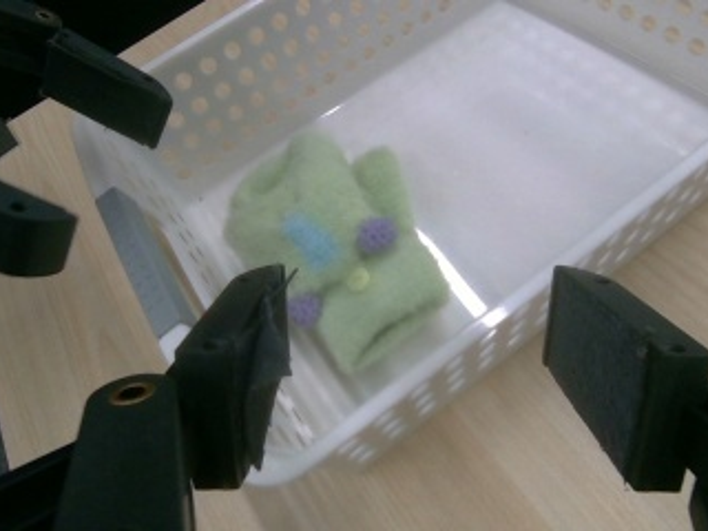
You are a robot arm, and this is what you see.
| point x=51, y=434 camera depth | 25 centimeters |
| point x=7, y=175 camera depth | 36 centimeters |
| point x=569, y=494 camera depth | 18 centimeters |
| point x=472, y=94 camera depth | 29 centimeters |
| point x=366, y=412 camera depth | 13 centimeters |
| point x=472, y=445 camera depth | 20 centimeters |
